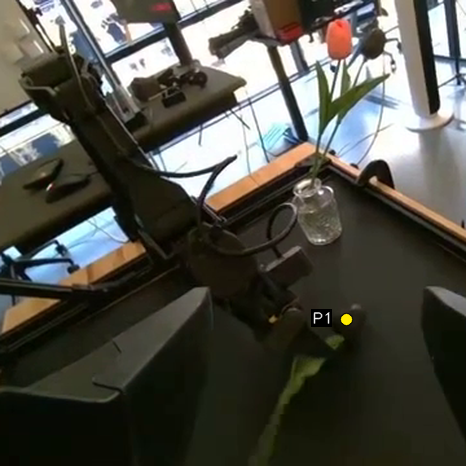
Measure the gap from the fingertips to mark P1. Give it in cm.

42.7 centimetres

